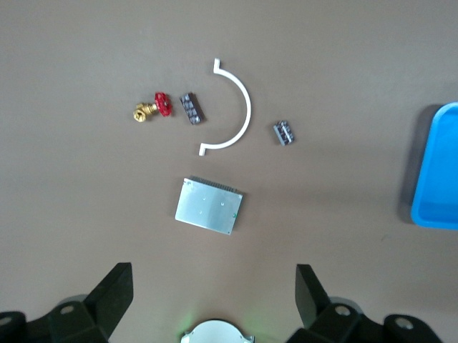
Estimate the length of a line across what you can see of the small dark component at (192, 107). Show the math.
Real size ≈ 6.5 cm
Edges: (186, 94), (199, 123)
Size in the image = sqrt((199 - 186)^2 + (123 - 94)^2) = 32 px
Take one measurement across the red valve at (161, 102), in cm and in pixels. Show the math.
Real size ≈ 4.8 cm
Edges: (158, 92), (167, 115)
Size in the image = sqrt((167 - 158)^2 + (115 - 92)^2) = 25 px
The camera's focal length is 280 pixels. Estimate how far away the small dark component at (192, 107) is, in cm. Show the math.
Distance = focal length * real size / size in the image = 280 * 6.5 / 32 = 56.9 cm
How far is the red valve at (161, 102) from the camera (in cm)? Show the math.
Distance = focal length * real size / size in the image = 280 * 4.8 / 25 = 53.8 cm
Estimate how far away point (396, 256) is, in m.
0.647
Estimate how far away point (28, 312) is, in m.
0.741
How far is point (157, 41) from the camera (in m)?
0.567
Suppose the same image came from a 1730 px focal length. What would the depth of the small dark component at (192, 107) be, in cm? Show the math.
Distance = focal length * real size / size in the image = 1730 * 6.5 / 32 = 351.4 cm
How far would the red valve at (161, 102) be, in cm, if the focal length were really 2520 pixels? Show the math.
Distance = focal length * real size / size in the image = 2520 * 4.8 / 25 = 483.8 cm
